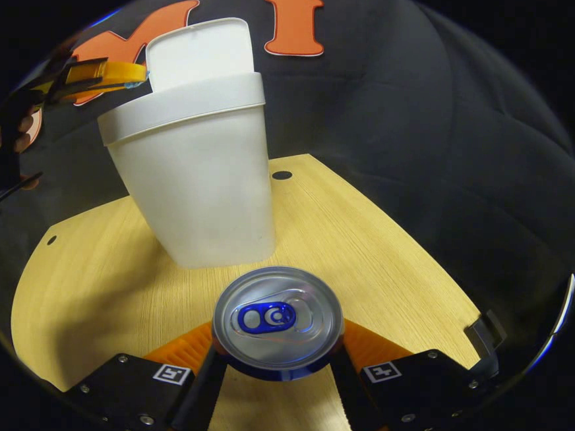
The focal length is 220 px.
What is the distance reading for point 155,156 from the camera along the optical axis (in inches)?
6.99

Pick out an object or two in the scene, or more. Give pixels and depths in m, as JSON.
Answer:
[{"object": "upright pop can", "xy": [277, 324], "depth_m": 0.093}, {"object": "garbage bin", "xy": [193, 163], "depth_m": 0.193}, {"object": "desktop", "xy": [378, 250], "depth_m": 0.304}]

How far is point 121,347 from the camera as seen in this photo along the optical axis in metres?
0.165

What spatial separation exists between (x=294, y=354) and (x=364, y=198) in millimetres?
400

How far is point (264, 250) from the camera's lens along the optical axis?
0.298 m

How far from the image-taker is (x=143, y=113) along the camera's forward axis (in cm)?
14.3

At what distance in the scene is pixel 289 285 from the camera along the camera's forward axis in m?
0.108

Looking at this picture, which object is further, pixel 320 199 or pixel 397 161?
pixel 397 161

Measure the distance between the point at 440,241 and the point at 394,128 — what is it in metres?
0.498

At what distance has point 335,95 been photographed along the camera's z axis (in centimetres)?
51.5

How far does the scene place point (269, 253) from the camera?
306mm

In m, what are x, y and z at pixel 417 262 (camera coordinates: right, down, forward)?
(0.201, 0.077, 0.274)

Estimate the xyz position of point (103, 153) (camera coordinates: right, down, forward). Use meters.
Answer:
(-0.517, -0.219, 0.407)

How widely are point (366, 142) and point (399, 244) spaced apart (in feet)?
1.457

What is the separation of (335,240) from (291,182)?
22.3cm

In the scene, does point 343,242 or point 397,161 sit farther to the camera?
point 397,161

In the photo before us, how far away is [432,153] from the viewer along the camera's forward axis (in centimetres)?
51.2
